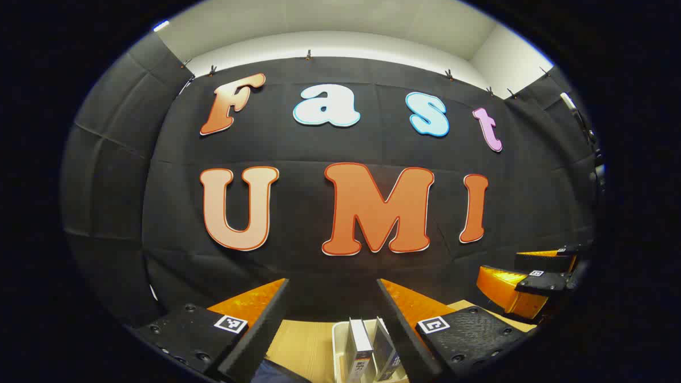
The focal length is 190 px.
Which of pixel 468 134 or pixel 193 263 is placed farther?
pixel 468 134

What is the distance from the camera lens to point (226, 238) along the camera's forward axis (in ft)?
1.704

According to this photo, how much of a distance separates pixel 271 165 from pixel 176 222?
47.1 centimetres

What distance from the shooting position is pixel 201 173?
52.8cm

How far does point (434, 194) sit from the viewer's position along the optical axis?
0.579 meters

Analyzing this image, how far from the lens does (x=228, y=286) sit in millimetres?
524

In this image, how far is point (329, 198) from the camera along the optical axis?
0.554 meters

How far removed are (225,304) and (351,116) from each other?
2.114ft

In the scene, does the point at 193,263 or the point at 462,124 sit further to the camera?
the point at 462,124

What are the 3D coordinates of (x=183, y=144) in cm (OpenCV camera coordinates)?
(-64.4, -23.3, 52.4)

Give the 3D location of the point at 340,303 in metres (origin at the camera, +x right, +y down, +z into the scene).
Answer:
(0.006, 0.464, 0.553)

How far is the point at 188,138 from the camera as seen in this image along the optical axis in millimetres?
530

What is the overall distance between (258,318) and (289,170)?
521 mm

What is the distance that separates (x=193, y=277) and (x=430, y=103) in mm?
1301

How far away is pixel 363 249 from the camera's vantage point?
1.822 ft

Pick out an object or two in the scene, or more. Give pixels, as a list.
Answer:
- wooden table [302,345]

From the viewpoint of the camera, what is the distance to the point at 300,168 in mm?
557
